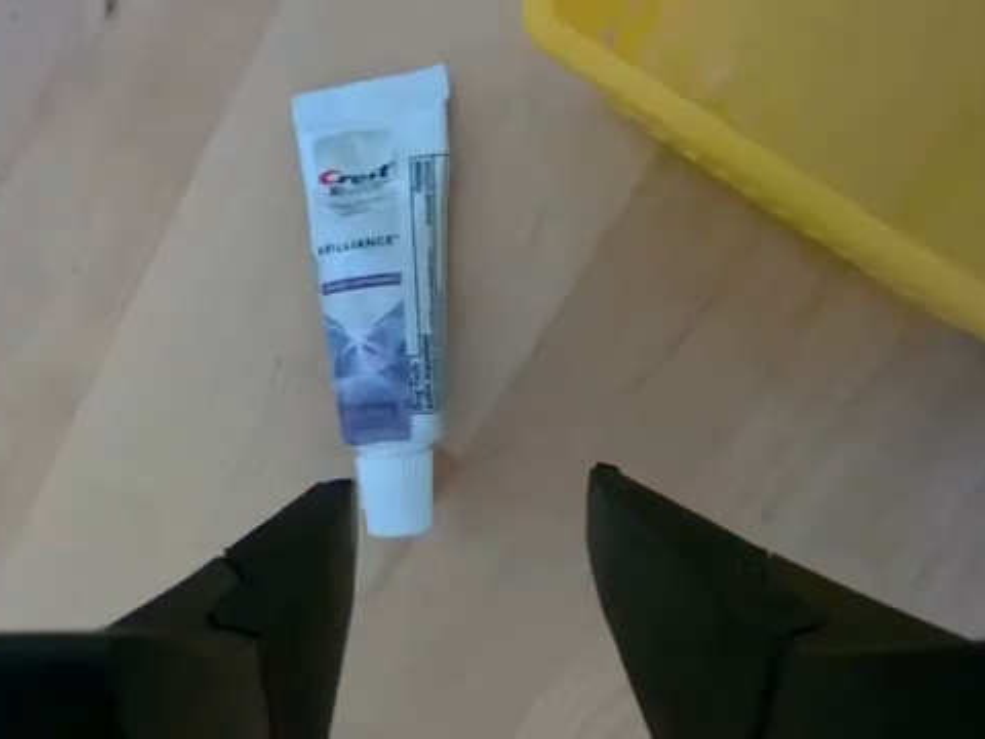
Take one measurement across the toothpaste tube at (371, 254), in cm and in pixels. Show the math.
True size ≈ 10.1 cm
Endpoints: (371, 79), (371, 534)
Size in the image = 534 - 79 = 455 px
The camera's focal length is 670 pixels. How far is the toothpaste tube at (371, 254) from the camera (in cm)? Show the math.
Depth = focal length * true size / size in the image = 670 * 10.1 / 455 = 14.9 cm
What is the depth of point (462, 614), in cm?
16.1
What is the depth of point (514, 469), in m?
0.15
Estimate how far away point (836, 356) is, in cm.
13.9
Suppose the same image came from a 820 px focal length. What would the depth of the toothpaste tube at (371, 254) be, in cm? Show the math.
Depth = focal length * true size / size in the image = 820 * 10.1 / 455 = 18.2 cm
